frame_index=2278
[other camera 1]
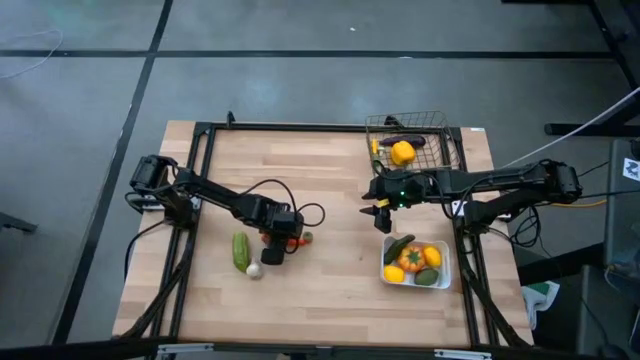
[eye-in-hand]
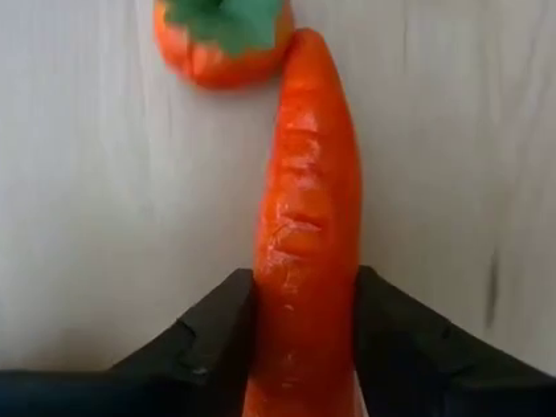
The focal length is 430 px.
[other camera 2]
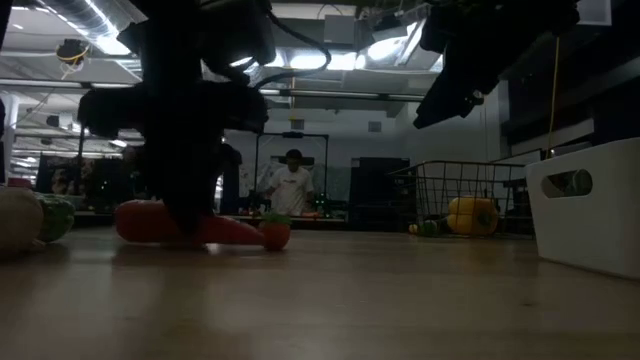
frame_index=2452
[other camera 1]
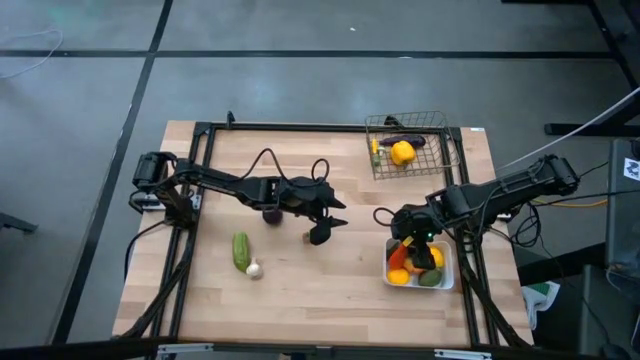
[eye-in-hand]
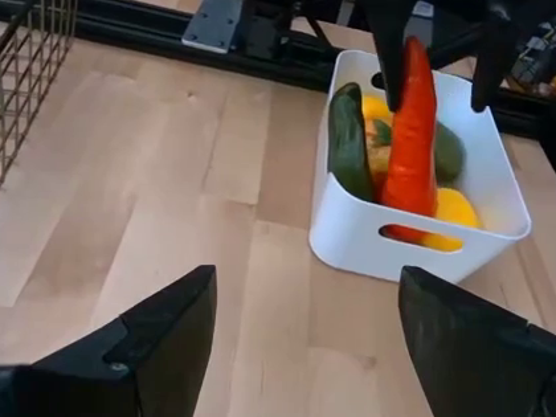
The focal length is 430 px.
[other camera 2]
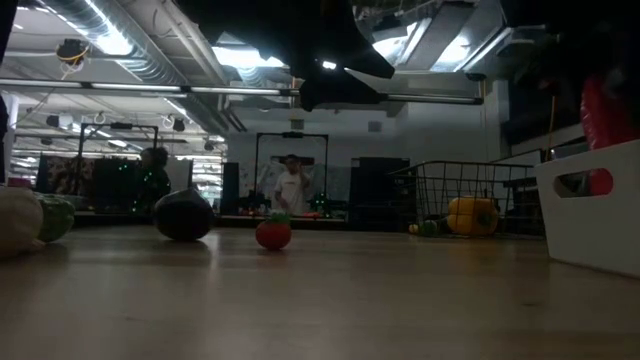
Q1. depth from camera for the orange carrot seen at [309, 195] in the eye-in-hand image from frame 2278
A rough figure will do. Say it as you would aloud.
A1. Ten centimetres

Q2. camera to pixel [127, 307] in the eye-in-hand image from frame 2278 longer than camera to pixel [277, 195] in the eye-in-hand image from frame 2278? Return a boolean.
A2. True

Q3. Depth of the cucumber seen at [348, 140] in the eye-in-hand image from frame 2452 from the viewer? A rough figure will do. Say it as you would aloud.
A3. Thirty-one centimetres

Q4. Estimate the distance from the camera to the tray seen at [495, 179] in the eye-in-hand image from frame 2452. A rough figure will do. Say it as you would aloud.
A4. Thirty-three centimetres

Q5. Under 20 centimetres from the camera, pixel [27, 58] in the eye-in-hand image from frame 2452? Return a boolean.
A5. False

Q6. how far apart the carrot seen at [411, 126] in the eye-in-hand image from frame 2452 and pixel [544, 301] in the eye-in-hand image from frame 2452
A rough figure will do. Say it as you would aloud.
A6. Twenty-one centimetres

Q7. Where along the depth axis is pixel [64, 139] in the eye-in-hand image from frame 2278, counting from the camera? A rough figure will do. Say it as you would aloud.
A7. Twelve centimetres

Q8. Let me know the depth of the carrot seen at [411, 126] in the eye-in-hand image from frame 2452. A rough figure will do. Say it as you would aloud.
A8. Twenty-seven centimetres

